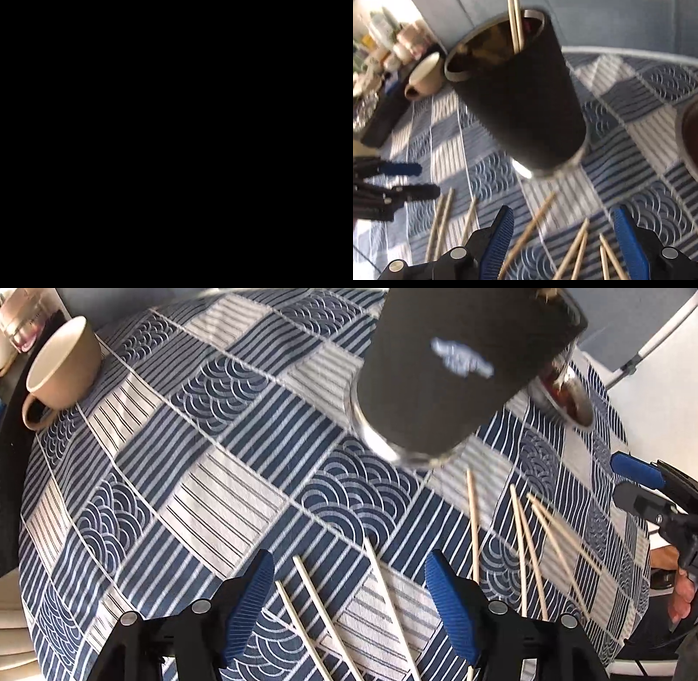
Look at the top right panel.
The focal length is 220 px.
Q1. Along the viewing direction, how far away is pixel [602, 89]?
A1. Pixel [602, 89] sits about 30.5 centimeters away.

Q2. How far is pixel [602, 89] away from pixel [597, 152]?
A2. approx 10.6 centimeters

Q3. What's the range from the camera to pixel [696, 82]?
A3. I'd estimate 24.1 centimeters.

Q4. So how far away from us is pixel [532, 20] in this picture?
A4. 18.8 centimeters or so.

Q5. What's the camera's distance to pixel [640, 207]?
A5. Its depth is about 19.7 centimeters.

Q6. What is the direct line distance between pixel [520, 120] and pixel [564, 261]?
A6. The distance is about 14.5 centimeters.

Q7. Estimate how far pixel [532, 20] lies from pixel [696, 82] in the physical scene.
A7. Close to 24.2 centimeters.

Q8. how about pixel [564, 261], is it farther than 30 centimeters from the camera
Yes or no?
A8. No.

